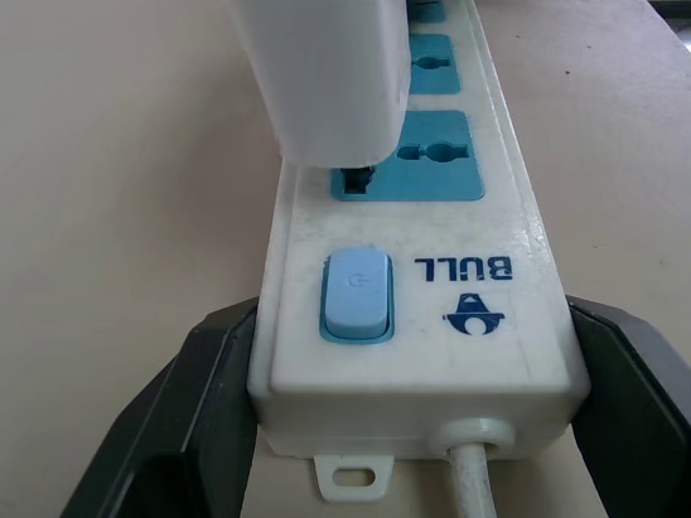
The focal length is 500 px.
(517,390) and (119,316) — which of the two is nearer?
(517,390)

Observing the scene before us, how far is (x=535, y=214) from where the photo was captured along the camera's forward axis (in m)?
0.103

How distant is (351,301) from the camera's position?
0.279 feet

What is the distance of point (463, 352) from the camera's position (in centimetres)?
8.2

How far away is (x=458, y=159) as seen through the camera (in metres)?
0.114

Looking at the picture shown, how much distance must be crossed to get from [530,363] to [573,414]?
0.043 feet

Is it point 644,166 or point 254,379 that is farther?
point 644,166

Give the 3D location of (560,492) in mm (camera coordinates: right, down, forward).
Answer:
(43, 46, 95)

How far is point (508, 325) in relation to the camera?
85mm

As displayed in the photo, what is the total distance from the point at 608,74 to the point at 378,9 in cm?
15.7

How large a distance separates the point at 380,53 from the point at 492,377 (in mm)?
54

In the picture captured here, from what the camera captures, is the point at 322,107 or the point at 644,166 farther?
the point at 644,166

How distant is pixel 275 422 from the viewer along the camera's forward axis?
0.086 metres

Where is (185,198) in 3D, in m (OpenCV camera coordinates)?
(-0.048, -0.018, 0.151)

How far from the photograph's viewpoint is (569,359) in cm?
8.0

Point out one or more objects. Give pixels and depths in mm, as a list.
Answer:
- blue switch [354, 295]: 86 mm
- charger [328, 57]: 76 mm
- socket [428, 160]: 114 mm

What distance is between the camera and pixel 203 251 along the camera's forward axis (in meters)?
0.138
